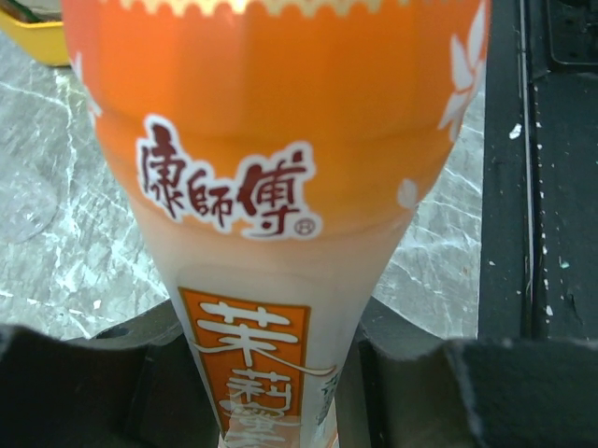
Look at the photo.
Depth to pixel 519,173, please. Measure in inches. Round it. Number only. 10
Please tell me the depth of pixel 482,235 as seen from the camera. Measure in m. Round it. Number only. 0.24
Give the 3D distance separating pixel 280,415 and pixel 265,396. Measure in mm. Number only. 13
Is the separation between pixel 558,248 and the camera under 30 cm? Yes
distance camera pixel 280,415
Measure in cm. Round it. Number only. 9
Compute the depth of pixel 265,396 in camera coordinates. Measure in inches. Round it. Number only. 3
